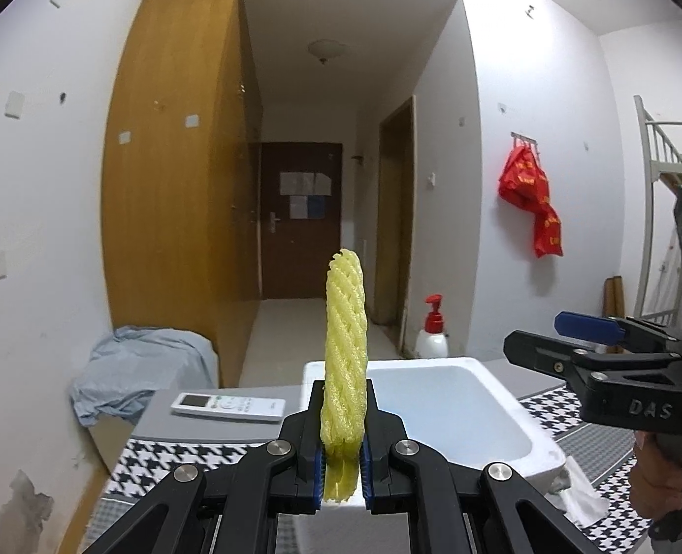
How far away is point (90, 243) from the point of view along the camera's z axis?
3.432 ft

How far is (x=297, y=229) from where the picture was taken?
3855 mm

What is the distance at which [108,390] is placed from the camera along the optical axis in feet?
2.65

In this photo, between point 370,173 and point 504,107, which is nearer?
point 504,107

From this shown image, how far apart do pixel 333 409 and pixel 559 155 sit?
6.678ft

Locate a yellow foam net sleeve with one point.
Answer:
[345, 357]

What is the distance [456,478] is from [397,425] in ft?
0.09

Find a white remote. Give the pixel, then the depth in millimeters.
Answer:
[228,406], 426 millimeters

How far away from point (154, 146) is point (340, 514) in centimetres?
152.3

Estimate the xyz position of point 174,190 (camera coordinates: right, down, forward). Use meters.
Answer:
(-0.747, -0.410, 1.190)

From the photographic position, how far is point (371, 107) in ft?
10.00

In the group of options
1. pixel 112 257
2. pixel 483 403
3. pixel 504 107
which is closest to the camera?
pixel 483 403

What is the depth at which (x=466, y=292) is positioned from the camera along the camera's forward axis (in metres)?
1.51

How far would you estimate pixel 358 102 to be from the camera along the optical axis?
3.42 m

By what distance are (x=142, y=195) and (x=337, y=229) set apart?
115.54 inches

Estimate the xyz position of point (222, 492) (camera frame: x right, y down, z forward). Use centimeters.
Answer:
(-3.1, 5.5, 5.9)

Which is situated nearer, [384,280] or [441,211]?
[441,211]

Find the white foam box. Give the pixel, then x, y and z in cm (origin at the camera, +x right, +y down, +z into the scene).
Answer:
(531, 431), at (13.9, 10.7, 16.7)

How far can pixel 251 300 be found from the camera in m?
2.91

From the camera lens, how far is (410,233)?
2218 millimetres
